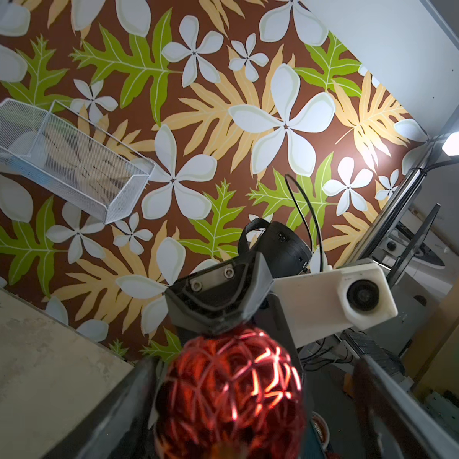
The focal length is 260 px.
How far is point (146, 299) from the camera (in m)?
0.692
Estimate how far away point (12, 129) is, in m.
0.534
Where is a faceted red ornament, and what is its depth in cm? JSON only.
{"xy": [228, 399], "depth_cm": 8.2}
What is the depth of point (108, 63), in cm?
60.1
